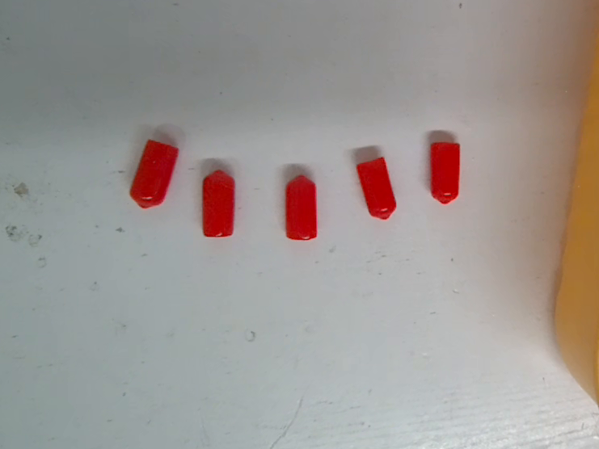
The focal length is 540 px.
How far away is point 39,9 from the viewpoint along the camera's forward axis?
233 millimetres

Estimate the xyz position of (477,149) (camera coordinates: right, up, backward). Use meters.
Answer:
(0.079, 0.031, -0.227)

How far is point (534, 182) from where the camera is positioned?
22.7cm

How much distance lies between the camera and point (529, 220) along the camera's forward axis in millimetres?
228

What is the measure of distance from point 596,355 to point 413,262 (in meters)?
0.085

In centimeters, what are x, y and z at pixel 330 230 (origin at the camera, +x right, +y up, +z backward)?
(1.5, -0.2, -23.4)

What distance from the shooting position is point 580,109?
223 millimetres

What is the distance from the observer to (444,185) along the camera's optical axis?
0.734ft

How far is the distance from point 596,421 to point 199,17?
24.1 cm

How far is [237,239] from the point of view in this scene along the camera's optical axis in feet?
0.773

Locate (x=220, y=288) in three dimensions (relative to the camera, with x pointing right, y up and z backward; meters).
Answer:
(-0.027, -0.023, -0.237)

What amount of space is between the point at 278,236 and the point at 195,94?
0.062 m

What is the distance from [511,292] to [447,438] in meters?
0.066

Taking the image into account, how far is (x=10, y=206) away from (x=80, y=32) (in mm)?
65

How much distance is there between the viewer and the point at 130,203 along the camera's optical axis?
0.237 m

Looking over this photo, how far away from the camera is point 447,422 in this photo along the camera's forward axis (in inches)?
9.35

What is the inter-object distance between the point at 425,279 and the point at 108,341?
12.5 centimetres

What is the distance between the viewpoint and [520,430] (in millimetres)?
236
